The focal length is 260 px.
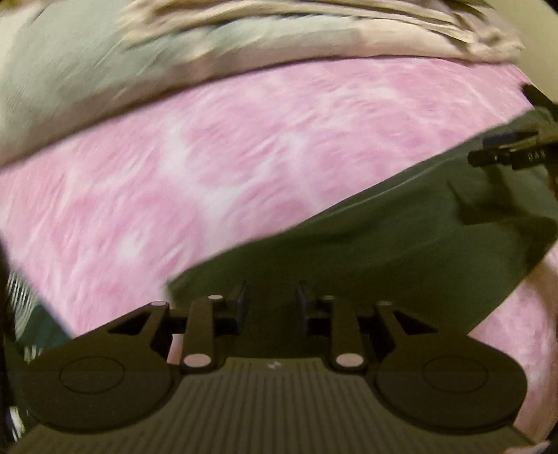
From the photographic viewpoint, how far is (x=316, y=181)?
0.832 feet

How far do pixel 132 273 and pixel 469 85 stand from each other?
29.45 inches

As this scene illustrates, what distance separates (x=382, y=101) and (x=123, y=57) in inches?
13.92

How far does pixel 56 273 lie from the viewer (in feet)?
0.62

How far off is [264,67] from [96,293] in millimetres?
361

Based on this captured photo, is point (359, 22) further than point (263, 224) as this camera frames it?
Yes

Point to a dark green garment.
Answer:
(384, 238)

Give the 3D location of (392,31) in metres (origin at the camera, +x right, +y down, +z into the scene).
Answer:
(0.229, -0.407, 0.359)

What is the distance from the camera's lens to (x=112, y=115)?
0.26 metres

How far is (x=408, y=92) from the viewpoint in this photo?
0.35m

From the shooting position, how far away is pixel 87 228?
0.21m

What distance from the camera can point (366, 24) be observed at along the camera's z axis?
0.33 m

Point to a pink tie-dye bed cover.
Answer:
(209, 168)

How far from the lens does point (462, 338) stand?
0.06 meters

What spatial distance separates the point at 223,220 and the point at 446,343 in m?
0.20

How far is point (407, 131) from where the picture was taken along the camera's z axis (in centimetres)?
30.6

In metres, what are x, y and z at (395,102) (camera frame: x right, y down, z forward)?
(0.181, -0.205, 0.333)

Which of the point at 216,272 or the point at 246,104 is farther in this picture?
the point at 246,104
